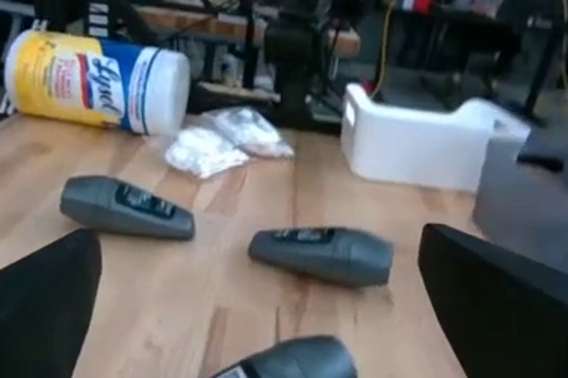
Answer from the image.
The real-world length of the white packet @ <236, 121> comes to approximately 9.9 cm.
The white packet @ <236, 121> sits 59.5 cm from the camera.
